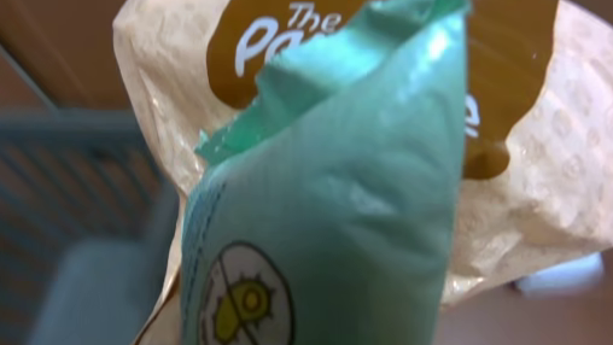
Which is farther away in this picture, the spot at pixel (13, 183) or the spot at pixel (122, 258)? Reply in plain English.
Looking at the spot at pixel (13, 183) and the spot at pixel (122, 258), the one further back is the spot at pixel (122, 258).
